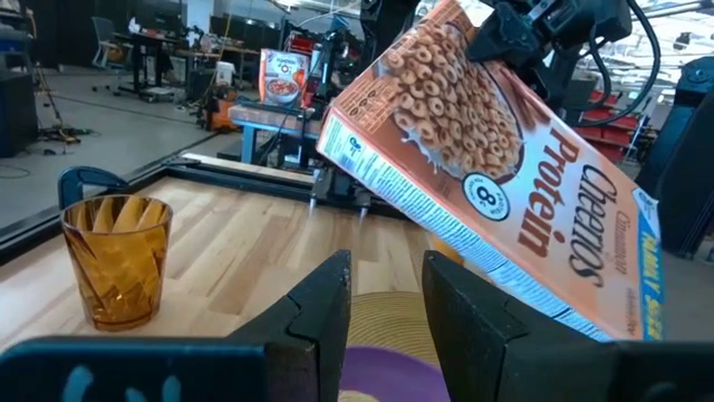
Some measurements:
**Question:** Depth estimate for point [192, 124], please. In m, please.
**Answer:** ~4.61 meters

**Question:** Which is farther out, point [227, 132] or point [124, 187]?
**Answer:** point [227, 132]

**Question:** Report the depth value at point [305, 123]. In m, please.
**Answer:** ~1.82 meters

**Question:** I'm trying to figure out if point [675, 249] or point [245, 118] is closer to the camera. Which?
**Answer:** point [245, 118]

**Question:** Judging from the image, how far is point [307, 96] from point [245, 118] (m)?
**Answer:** ~0.37 meters

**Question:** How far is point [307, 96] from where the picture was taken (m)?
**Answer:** ~1.96 meters

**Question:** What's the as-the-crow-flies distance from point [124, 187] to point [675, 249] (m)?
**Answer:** ~4.56 meters

